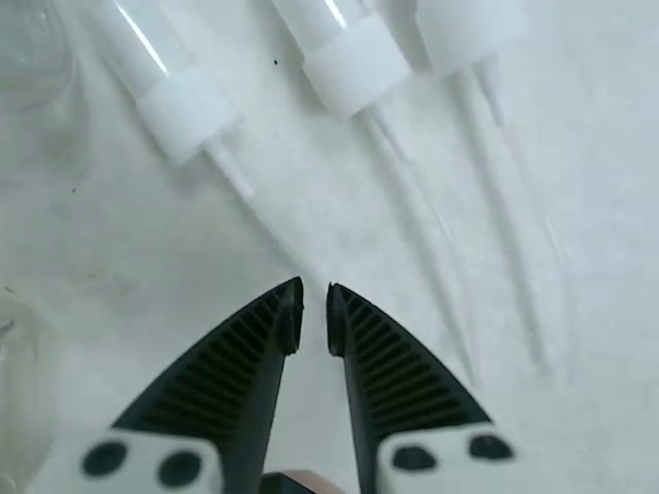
If I'm looking through this camera, how far away is the surface at x=488, y=251? Tell me briefly.
The camera is 15.1 centimeters from the surface at x=488, y=251.

If I'm looking through this camera, how far away is the surface at x=462, y=224? Tell me briefly.
The camera is 14.8 centimeters from the surface at x=462, y=224.

If I'm looking through this camera, how far away is the surface at x=520, y=422? Tell me briefly.
The camera is 17.3 centimeters from the surface at x=520, y=422.

If I'm looking through this camera, how far away is the surface at x=450, y=430? Tell me briefly.
The camera is 8.2 centimeters from the surface at x=450, y=430.

If I'm looking through this camera, how far away is the surface at x=410, y=189? Tell me briefly.
The camera is 14.4 centimeters from the surface at x=410, y=189.

If I'm looking through this camera, how far away is the surface at x=575, y=272? Tell me briefly.
The camera is 15.3 centimeters from the surface at x=575, y=272.

